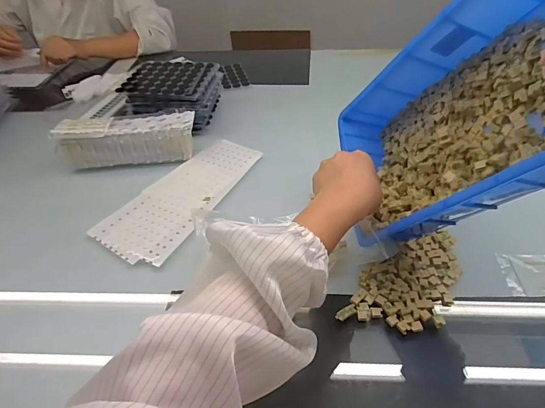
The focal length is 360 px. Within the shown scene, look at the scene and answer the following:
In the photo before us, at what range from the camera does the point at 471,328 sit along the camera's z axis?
1071mm

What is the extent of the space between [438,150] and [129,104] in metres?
0.568

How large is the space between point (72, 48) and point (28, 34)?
378mm

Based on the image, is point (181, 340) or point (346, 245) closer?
point (181, 340)

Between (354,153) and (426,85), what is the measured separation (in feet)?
0.526

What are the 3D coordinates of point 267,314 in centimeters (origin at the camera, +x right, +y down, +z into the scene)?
(-0.3, 7.3, 24.0)

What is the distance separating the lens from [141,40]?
101.9 cm

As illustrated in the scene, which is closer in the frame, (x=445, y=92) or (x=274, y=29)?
(x=445, y=92)

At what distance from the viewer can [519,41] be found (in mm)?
355

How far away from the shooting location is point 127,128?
643 millimetres

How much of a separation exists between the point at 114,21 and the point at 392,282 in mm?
1105

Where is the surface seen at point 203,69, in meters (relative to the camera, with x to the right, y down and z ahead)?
(-0.141, -0.276, 0.748)

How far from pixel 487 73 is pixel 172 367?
408mm

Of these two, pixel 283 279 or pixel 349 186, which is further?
pixel 349 186

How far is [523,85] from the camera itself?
13.31 inches

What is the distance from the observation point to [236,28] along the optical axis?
83.69 inches

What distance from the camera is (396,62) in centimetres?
42.5

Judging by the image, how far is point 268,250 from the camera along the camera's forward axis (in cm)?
24.2

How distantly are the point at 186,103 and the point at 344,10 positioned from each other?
5.771ft

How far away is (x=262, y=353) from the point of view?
228 mm

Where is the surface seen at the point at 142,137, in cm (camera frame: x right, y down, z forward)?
(-22.8, -11.7, 64.1)

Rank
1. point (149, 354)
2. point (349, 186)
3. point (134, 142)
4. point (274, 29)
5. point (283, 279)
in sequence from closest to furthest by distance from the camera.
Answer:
point (149, 354), point (283, 279), point (349, 186), point (134, 142), point (274, 29)

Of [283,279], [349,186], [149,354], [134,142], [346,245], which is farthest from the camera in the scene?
[134,142]
